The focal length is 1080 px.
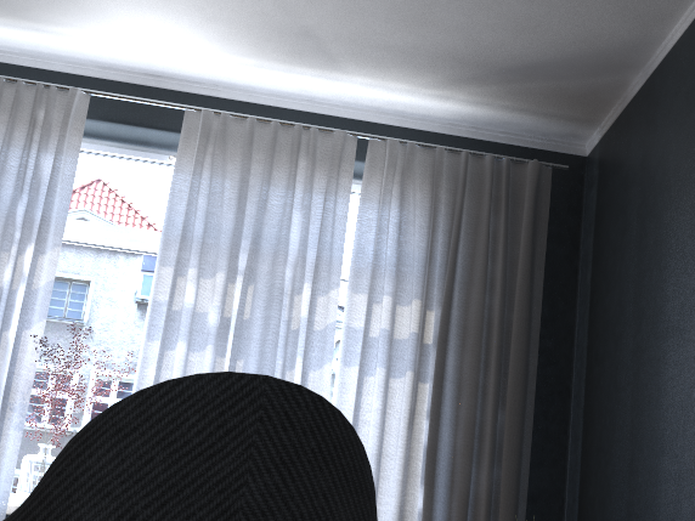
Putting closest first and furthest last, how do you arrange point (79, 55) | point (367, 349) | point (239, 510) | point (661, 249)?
point (239, 510)
point (661, 249)
point (367, 349)
point (79, 55)

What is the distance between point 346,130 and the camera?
5527mm

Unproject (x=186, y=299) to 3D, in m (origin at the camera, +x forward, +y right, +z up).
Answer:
(5.01, -0.74, -0.18)

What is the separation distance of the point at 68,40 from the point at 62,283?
1.16 m

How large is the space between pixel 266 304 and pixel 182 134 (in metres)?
0.93

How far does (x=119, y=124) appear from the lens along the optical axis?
5.42m

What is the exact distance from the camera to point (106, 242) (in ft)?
17.8

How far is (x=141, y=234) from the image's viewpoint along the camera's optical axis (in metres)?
5.45

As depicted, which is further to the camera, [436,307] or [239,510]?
[436,307]

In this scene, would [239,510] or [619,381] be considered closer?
[239,510]

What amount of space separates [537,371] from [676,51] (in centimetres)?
168

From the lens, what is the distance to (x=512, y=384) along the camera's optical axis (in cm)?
498

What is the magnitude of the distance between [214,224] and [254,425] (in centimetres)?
375

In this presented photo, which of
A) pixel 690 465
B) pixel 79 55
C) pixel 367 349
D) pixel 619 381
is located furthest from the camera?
pixel 79 55

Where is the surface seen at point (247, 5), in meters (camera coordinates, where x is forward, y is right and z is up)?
(4.75, -0.43, 1.10)

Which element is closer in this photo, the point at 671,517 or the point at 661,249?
the point at 671,517

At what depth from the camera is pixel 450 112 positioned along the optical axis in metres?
5.46

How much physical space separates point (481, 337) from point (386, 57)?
1.37 meters

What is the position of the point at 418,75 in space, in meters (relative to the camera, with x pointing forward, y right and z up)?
(5.15, 0.34, 0.87)

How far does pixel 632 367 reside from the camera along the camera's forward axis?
4.40 m

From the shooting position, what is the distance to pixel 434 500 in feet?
15.7

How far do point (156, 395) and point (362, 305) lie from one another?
370cm

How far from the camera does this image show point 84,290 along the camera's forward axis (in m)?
5.37
